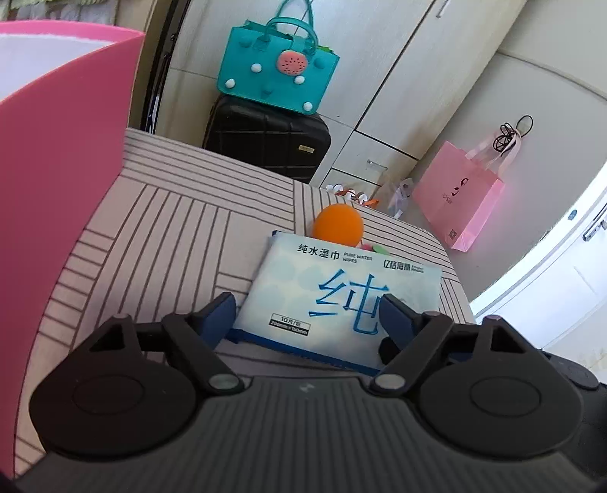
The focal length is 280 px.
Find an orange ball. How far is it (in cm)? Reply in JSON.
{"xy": [338, 223], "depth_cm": 21.5}
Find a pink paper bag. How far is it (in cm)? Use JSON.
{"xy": [458, 190], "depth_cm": 79.5}
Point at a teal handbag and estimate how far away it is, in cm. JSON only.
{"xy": [268, 65], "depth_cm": 63.1}
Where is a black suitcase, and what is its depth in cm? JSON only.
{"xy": [285, 142], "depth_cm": 75.6}
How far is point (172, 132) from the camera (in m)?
0.898
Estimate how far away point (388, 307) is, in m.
0.131
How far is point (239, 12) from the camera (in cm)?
63.7
